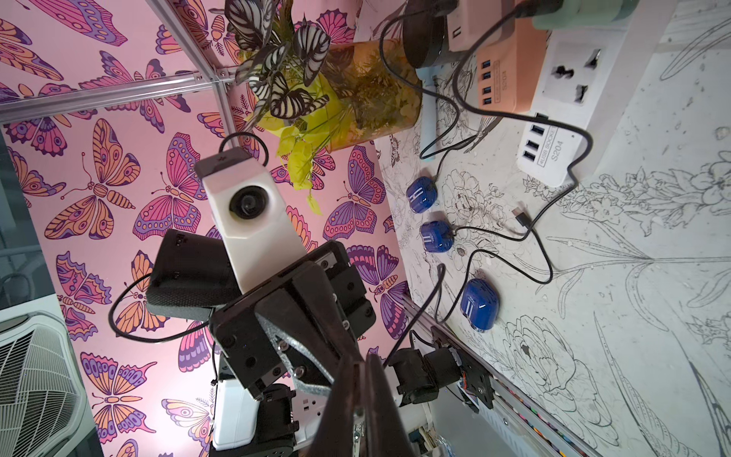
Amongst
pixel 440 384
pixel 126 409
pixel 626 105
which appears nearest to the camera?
pixel 626 105

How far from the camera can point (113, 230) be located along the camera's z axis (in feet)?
2.355

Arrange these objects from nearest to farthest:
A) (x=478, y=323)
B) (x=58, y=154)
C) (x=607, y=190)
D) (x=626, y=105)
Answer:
(x=626, y=105), (x=607, y=190), (x=478, y=323), (x=58, y=154)

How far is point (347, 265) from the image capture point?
0.676 feet

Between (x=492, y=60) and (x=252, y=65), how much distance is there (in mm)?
246

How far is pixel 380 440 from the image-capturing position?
0.061 m

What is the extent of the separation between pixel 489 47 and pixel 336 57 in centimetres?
24.6

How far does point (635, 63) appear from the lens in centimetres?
16.0

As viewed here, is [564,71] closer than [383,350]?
Yes

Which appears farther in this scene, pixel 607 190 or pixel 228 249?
pixel 607 190

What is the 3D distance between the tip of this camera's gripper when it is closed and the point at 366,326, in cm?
11.0

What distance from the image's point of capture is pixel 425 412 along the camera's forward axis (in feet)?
2.868

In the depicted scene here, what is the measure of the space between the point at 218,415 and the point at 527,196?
0.432 meters

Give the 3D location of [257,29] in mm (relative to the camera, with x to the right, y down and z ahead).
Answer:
(-125, -223, 317)

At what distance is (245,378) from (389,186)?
59.3 centimetres

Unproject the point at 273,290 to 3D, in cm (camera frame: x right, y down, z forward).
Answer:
(-5.5, 4.0, 16.5)

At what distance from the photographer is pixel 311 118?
42.0 cm

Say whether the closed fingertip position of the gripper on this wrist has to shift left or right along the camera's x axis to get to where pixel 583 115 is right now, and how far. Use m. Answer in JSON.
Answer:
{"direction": "right", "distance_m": 0.155}

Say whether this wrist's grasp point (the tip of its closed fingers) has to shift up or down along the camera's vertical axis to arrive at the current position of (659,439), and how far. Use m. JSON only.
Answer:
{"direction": "down", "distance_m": 0.116}

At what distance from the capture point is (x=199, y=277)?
0.210 metres

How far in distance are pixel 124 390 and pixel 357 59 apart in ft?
3.335

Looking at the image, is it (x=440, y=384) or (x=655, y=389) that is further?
(x=440, y=384)

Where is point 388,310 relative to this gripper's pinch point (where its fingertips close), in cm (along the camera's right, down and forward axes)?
(10.0, 22.0, 76.4)

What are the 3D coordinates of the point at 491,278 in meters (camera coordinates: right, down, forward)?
(0.193, 0.074, 0.373)

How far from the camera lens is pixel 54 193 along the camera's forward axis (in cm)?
69.0

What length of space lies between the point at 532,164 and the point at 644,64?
0.083 meters

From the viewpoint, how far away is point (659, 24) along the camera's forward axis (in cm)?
14.9
